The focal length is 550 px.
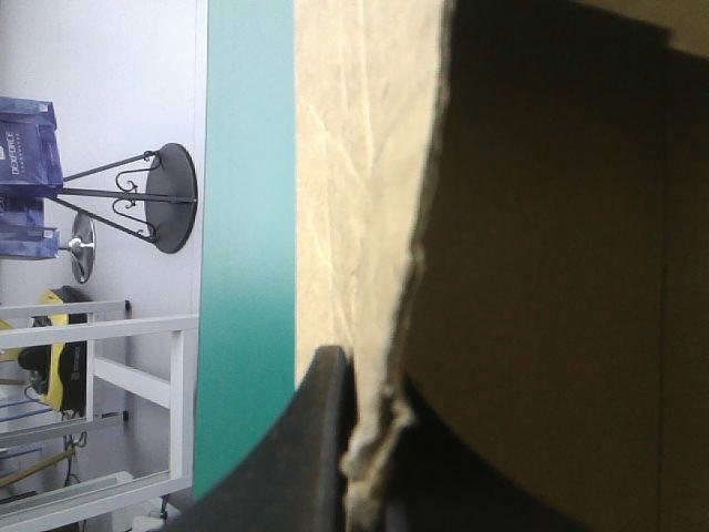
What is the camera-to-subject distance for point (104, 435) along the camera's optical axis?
3.07 meters

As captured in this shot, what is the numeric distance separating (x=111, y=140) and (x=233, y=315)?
2.96m

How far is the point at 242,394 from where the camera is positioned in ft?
1.58

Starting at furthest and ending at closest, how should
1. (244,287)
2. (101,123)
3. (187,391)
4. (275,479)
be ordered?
(101,123)
(187,391)
(244,287)
(275,479)

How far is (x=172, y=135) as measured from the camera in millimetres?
2634

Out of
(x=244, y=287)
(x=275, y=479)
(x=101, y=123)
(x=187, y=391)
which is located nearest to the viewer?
(x=275, y=479)

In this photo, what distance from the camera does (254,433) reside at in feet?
1.54

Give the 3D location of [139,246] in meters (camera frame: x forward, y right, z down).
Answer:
(2.879, -1.102, 0.041)

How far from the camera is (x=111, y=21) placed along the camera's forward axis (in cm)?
316.4

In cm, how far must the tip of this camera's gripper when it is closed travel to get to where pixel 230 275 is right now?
39.6

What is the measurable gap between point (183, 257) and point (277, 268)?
2.21 meters

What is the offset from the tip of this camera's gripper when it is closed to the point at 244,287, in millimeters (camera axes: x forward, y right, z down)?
(364, -95, 12)

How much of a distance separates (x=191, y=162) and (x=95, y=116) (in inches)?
46.45

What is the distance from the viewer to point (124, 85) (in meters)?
3.03

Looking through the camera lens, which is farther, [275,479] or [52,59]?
[52,59]

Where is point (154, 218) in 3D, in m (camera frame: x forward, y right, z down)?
(2.719, -0.965, -0.099)

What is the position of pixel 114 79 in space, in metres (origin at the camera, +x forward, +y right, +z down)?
(3.125, -1.330, -0.904)

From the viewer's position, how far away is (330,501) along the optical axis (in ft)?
0.21

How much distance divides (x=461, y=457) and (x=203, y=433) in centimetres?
50.8

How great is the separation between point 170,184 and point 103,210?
794 mm

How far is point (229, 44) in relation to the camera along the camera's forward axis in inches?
20.38

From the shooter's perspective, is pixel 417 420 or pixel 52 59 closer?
pixel 417 420

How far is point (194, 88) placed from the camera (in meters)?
2.50

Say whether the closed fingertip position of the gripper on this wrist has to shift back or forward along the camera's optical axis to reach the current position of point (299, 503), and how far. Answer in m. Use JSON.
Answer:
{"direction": "back", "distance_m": 0.056}

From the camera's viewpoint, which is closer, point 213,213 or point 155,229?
point 213,213

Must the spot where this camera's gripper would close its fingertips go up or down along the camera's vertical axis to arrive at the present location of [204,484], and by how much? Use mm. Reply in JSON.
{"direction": "down", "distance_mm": 203}

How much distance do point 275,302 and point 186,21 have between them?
2.47 metres
